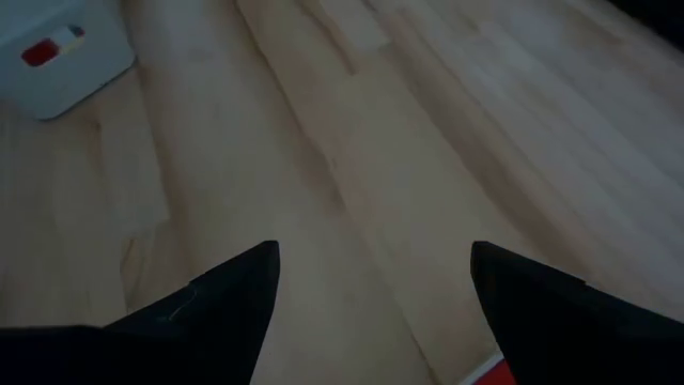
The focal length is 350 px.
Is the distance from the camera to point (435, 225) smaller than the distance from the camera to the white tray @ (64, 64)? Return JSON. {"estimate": true}
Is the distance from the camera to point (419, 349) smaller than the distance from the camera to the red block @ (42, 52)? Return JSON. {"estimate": true}
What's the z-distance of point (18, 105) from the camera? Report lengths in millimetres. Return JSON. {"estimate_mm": 331}
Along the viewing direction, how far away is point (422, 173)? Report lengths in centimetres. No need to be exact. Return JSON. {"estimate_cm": 30}
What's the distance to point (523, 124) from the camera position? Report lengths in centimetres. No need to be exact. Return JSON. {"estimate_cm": 32}
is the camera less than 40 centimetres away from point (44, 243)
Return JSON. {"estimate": true}
